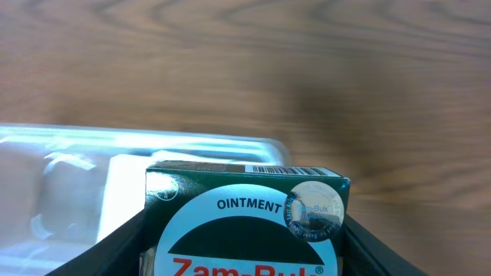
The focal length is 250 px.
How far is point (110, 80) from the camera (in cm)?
35.2
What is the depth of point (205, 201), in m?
0.07
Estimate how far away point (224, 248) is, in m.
0.07
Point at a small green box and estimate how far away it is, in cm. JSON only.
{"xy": [244, 219], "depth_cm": 7.2}
